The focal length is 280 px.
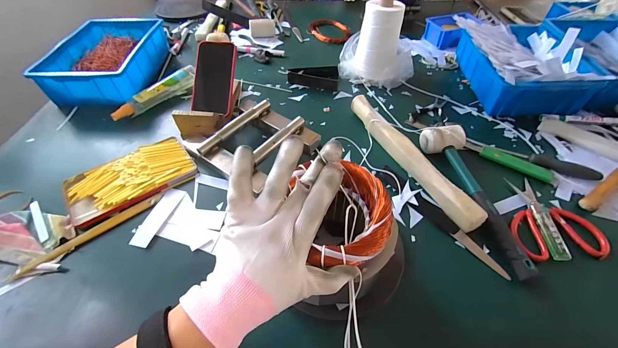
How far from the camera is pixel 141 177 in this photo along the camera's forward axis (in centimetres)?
48.5

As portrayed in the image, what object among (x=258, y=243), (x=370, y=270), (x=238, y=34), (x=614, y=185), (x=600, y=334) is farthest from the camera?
(x=238, y=34)

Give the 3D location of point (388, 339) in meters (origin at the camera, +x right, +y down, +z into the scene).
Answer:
(0.101, 0.210, 0.355)

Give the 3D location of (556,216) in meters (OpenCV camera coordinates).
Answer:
(0.381, 0.066, 0.431)

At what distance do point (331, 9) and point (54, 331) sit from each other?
1.327 metres

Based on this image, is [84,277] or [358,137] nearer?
[84,277]

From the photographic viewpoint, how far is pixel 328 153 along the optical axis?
0.240m

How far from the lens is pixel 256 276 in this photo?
0.221 meters

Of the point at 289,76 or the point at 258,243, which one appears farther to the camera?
the point at 289,76

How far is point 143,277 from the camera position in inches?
15.59

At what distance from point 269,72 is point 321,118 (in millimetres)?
234

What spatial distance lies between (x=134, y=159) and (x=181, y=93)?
0.228m

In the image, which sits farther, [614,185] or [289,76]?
[289,76]

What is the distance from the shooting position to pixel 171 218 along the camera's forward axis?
0.447 meters

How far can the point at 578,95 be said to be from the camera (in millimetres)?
537

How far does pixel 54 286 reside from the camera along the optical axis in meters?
0.376

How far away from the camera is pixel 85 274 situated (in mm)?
390

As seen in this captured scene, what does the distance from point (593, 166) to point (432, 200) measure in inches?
12.05

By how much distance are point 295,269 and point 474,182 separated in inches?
14.52

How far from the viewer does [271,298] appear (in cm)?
22.8

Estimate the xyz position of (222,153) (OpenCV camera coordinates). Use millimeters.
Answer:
(-160, -38, 517)

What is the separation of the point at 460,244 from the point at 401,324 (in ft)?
0.490

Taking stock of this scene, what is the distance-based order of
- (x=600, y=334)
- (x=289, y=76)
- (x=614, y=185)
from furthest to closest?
(x=289, y=76), (x=614, y=185), (x=600, y=334)
